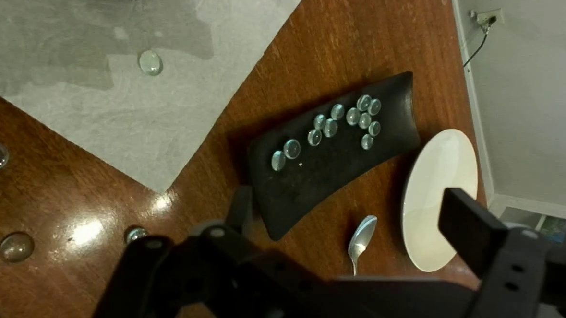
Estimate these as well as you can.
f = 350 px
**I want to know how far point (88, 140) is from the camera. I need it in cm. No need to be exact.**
Roughly 25 centimeters.

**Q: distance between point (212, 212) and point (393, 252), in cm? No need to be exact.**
Approximately 32 centimeters.

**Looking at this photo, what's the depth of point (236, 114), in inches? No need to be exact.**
About 13 inches from the camera.

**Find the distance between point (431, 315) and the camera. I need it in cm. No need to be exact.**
Somewhere near 8 centimeters.

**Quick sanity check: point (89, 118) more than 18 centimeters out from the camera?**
yes

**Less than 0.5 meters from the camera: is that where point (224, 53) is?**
yes

